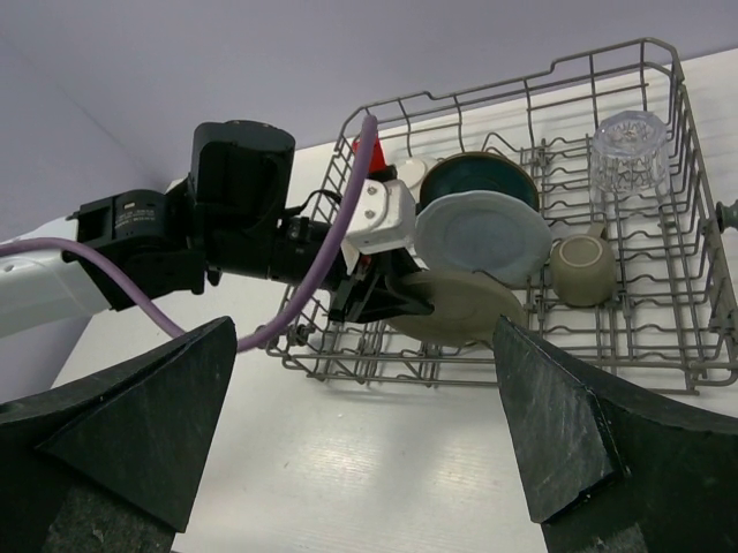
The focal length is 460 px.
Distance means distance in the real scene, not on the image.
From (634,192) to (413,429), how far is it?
36.1 cm

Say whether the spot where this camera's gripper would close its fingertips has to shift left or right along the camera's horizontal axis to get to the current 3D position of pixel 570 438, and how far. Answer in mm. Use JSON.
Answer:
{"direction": "right", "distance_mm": 44}

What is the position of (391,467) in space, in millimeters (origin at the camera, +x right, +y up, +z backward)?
(14, -202, -473)

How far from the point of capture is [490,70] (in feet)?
2.285

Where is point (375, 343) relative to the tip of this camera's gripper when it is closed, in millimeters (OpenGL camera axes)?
(2, -68, -417)

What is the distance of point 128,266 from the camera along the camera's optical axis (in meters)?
0.295

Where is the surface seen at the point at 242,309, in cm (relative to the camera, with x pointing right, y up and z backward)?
(-21.1, -5.4, -70.9)

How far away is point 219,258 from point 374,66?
1.739ft

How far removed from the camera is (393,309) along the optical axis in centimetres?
40.3

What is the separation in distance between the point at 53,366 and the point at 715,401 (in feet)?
3.351

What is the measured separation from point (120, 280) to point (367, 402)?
12.57 inches

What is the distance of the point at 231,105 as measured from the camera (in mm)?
850

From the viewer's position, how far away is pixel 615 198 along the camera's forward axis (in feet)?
1.739

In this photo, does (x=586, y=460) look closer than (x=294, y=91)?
Yes

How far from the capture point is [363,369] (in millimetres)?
554

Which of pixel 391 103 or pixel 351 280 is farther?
pixel 391 103

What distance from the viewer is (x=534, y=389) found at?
0.111 meters

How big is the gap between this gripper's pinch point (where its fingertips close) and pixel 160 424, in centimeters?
6.7

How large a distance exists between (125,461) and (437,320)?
387mm

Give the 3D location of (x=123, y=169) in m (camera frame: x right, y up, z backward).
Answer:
(-0.581, 0.240, -1.028)

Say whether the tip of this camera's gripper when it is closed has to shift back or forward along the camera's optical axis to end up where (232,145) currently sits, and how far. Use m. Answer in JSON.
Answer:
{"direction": "forward", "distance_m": 0.121}

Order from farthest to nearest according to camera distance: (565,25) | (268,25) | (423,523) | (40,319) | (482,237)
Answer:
(268,25), (565,25), (482,237), (423,523), (40,319)

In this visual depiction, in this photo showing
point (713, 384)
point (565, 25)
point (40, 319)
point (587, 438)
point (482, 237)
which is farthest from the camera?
point (565, 25)

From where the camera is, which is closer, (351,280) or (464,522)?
(351,280)

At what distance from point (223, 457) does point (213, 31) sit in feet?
2.132

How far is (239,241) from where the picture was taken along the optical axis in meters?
0.316

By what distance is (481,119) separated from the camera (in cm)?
72.5
